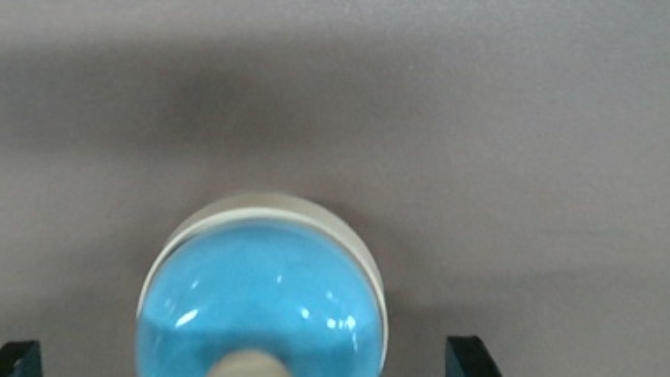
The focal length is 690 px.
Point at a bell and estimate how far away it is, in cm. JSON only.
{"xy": [262, 354], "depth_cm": 13.9}
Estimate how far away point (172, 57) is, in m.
0.172
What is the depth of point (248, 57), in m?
0.171
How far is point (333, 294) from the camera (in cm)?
14.3
